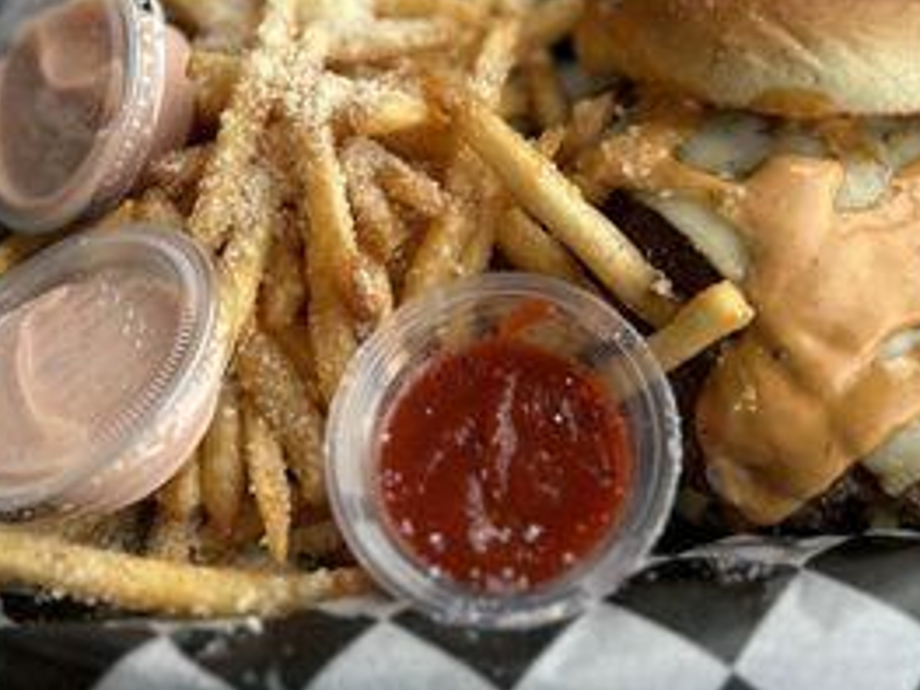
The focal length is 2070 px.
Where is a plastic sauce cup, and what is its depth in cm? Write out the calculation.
Location: (501, 450)
Edge pixels: (369, 569), (638, 334)
Size in the image = √((638 − 369)² + (569 − 334)²) = 357 px
Actual size ≈ 6.7 cm
Distance = focal length × actual size ÷ size in the image = 2070 × 6.7 ÷ 357 = 38.8 cm
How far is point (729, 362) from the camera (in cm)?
39.5
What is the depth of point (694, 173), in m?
0.414
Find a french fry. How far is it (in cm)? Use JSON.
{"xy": [127, 572], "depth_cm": 37.1}
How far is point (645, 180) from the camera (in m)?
0.417
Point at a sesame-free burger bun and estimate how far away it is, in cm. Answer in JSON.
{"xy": [830, 33], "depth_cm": 41.1}
